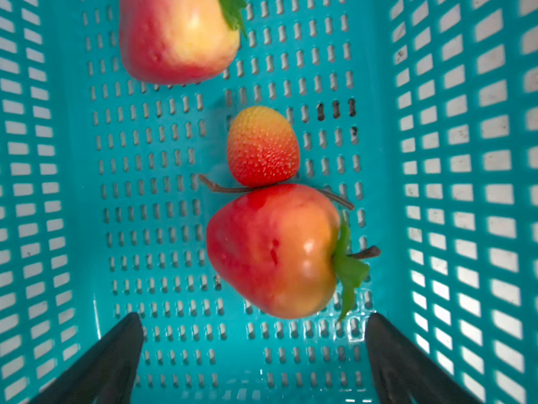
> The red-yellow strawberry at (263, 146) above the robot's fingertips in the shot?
yes
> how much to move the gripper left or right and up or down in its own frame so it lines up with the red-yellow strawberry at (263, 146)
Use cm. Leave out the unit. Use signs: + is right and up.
(0.5, 5.2)
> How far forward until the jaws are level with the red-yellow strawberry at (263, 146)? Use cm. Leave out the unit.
5.1
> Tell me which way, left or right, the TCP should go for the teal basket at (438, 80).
right
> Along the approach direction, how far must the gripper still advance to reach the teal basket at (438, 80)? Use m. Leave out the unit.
0.047
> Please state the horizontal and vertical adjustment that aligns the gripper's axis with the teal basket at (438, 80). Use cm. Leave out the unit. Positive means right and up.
(7.7, 7.9)
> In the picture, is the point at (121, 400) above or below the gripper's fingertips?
below
